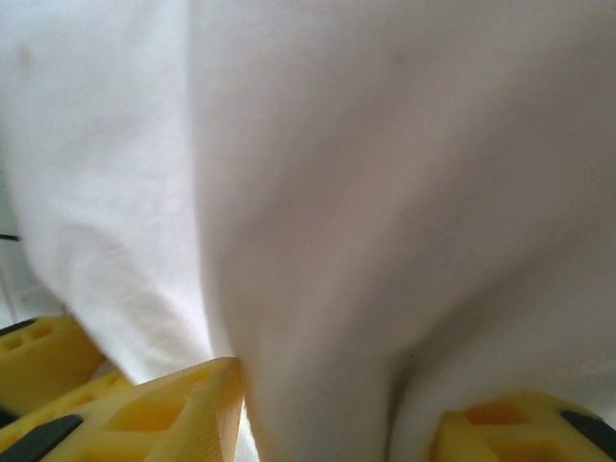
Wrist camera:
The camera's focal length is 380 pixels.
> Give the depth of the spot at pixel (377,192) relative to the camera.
Roughly 9.7 centimetres from the viewpoint.
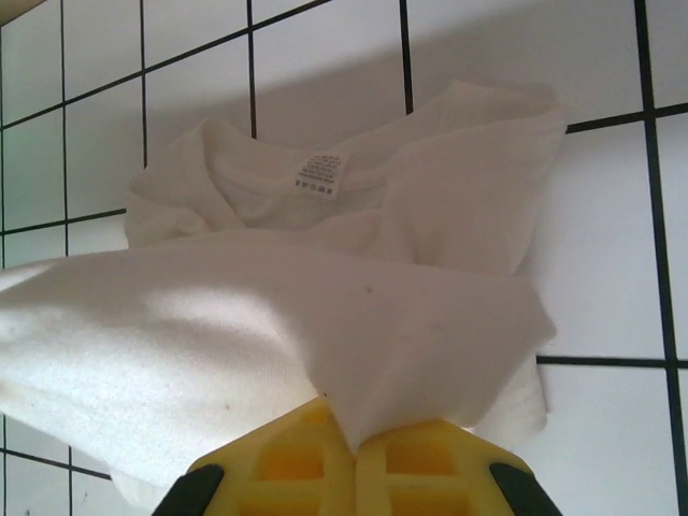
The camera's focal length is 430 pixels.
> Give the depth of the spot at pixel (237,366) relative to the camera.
Roughly 12.7 centimetres from the viewpoint.
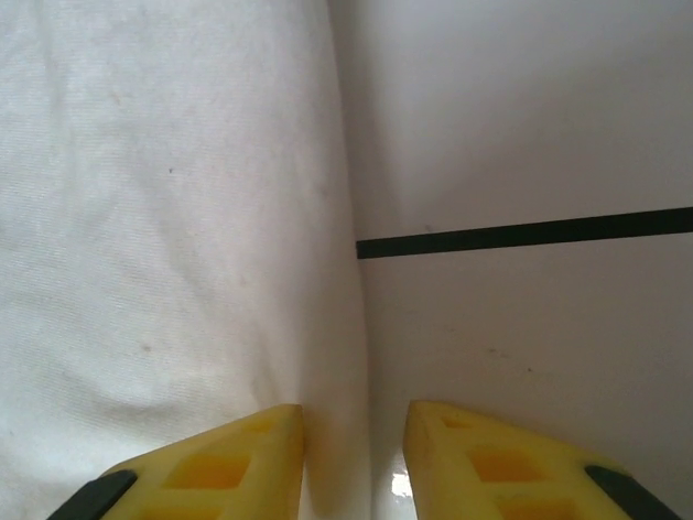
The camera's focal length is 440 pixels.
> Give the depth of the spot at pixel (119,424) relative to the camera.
Roughly 11.0 centimetres from the viewpoint.
